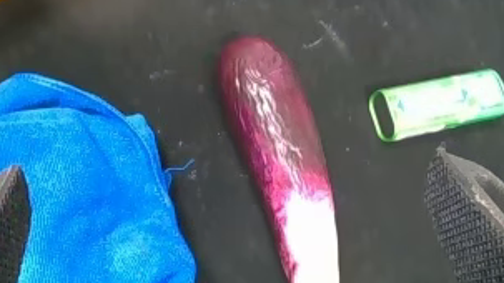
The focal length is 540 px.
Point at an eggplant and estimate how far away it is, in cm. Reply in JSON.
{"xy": [281, 163], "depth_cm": 27.4}
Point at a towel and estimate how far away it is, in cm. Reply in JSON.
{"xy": [75, 215], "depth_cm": 24.3}
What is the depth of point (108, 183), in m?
0.258
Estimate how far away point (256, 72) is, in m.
0.281
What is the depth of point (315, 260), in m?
0.275
